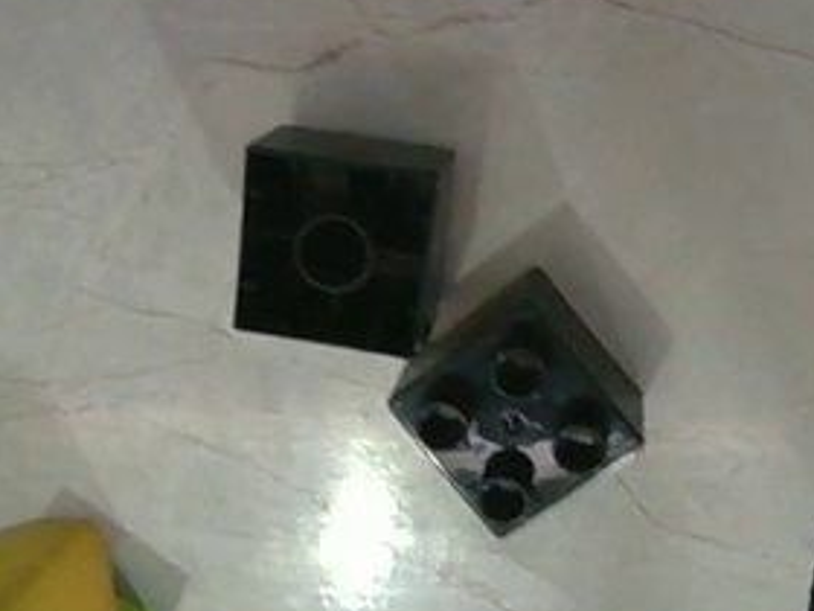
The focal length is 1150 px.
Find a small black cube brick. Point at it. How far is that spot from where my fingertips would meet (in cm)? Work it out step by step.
Where the fingertips would meet: pixel (464, 577), depth ≈ 9.3 cm
Small black cube brick: pixel (338, 208), depth ≈ 18.4 cm
Ahead = object depth - fingertip depth = 18.4 - 9.3 = 9.1 cm
Right of the fingertips ≈ -1.9 cm
Down from the fingertips ≈ -2.5 cm
Straight-line distance = √(ahead² + right² + down²) = √(9.1² + (-1.9)² + (-2.5)²) = 9.6 cm
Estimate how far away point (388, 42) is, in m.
0.20
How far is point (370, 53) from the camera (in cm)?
20.1
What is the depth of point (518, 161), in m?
0.20
